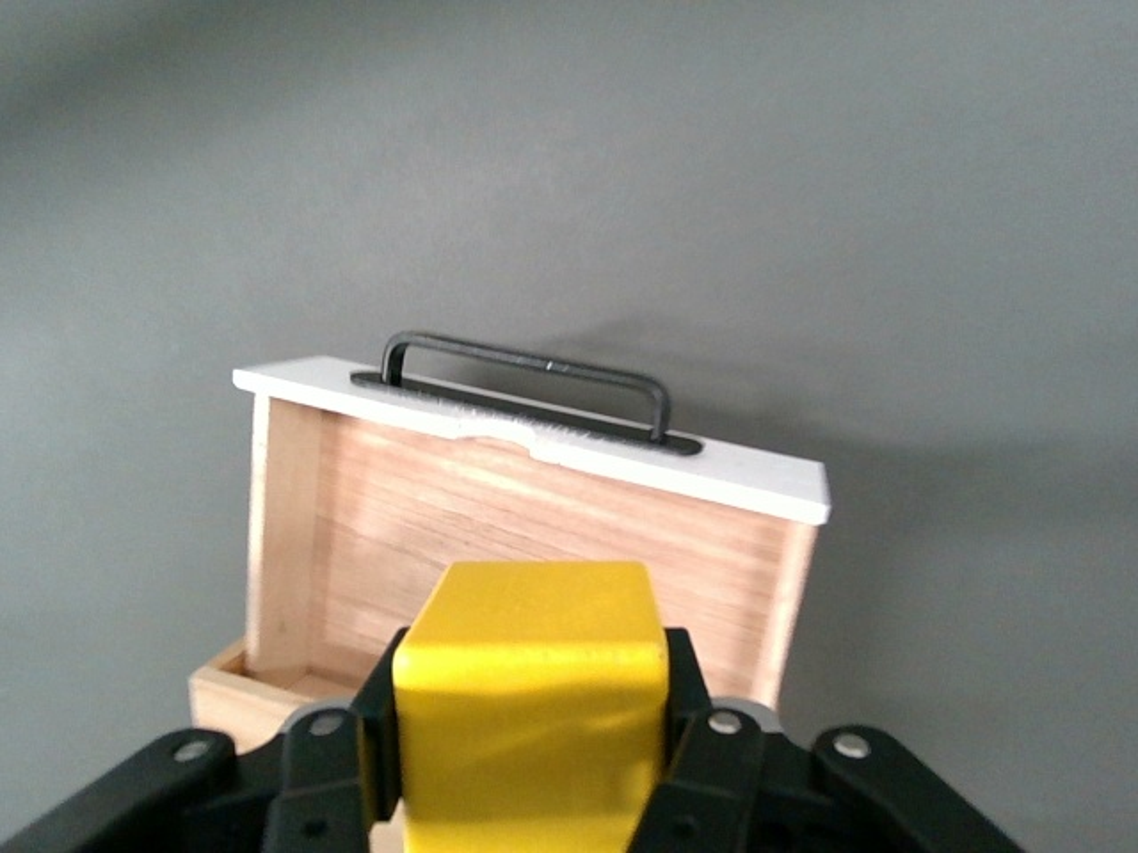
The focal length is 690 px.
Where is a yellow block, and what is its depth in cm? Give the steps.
Position in the image: (530, 665)
Edges: (397, 707), (662, 707)
Size in pixels = 662 − 397 = 265 px
True size ≈ 4.5 cm
Depth = focal length × true size / size in pixels = 690 × 4.5 / 265 = 11.7 cm
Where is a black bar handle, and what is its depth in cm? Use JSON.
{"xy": [400, 342], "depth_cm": 38.0}
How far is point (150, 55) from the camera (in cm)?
52.1
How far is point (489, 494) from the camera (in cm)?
41.9
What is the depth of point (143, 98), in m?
0.53
